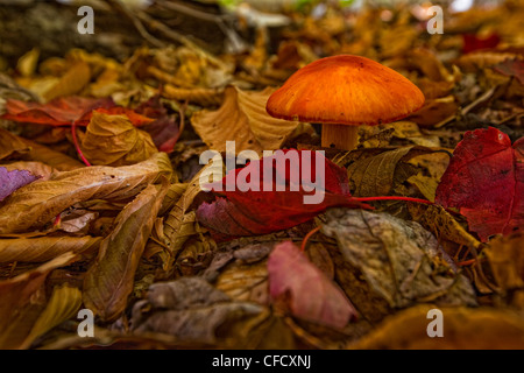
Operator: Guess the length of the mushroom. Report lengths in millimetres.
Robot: It's about 60 mm long.
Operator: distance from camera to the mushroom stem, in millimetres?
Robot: It's roughly 235 mm from the lens.
